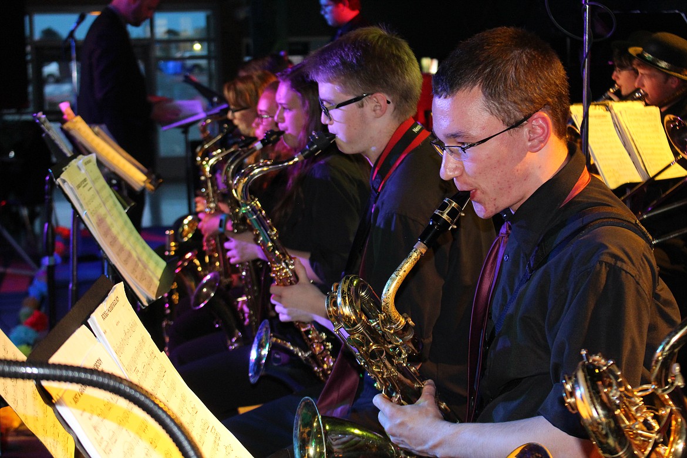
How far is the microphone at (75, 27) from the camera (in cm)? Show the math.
Edge pixels: (84, 12), (67, 42)
Actual size across the view ~ 29.2 cm
Size in the image = sqrt((84 - 67)**2 + (42 - 12)**2) = 34 px
Focal length ~ 650 px
Depth = focal length * actual size / size in the image = 650 * 29.2 / 34 = 558.2 cm
